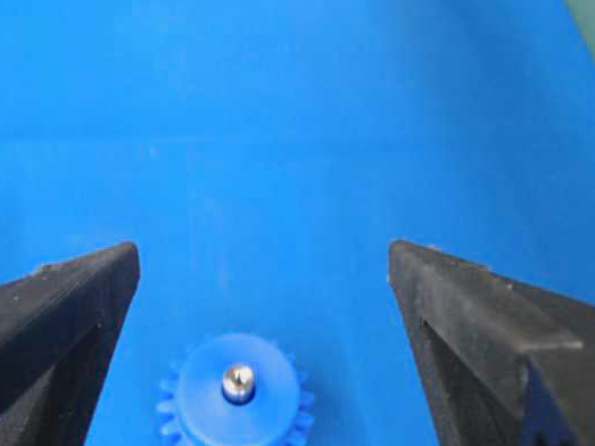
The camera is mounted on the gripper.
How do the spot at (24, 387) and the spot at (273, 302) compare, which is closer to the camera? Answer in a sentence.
Looking at the spot at (24, 387) and the spot at (273, 302), the camera sits closer to the spot at (24, 387).

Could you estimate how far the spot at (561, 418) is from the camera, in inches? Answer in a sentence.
Along the camera's viewing axis, the spot at (561, 418) is 3.4 inches out.

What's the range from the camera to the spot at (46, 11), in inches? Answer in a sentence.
The spot at (46, 11) sits 17.4 inches from the camera.

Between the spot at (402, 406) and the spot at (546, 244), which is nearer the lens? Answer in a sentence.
When the spot at (546, 244) and the spot at (402, 406) are compared by distance to the camera, the closer is the spot at (402, 406).

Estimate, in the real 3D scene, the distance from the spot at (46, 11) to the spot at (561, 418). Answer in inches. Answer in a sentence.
The real-world distance between the spot at (46, 11) and the spot at (561, 418) is approximately 16.8 inches.

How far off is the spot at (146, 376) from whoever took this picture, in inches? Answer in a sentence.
The camera depth at the spot at (146, 376) is 12.9 inches.

